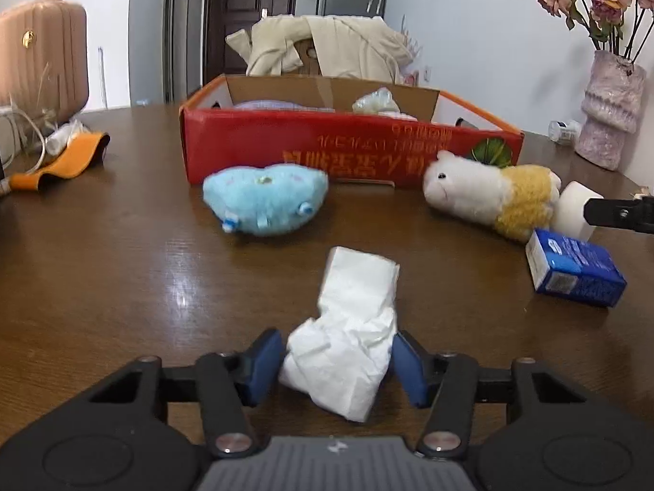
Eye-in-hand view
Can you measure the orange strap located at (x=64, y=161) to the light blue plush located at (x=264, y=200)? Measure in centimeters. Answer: 29.3 centimeters
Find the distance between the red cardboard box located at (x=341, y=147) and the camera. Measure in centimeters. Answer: 29.5 centimeters
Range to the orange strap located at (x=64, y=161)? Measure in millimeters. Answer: 313 millimeters
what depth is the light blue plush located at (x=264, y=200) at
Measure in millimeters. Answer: 224 millimeters
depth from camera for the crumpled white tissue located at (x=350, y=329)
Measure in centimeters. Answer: 14.6 centimeters
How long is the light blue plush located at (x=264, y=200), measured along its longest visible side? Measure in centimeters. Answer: 8.5 centimeters
